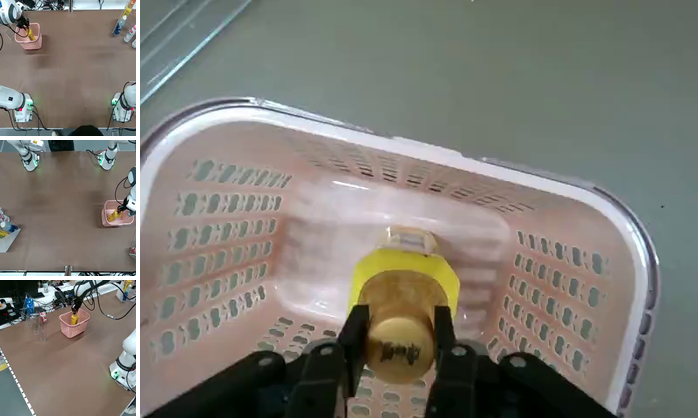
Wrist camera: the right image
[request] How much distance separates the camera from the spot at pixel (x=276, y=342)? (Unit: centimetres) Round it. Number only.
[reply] 29
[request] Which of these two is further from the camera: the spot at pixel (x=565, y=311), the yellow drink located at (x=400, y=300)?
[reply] spot at pixel (x=565, y=311)
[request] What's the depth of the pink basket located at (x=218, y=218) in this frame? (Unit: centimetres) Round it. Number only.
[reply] 24
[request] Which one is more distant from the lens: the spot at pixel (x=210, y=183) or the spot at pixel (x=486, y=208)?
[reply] spot at pixel (x=486, y=208)
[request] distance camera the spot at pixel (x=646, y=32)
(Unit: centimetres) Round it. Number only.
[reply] 36
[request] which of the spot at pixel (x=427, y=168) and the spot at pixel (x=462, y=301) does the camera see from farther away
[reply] spot at pixel (x=462, y=301)
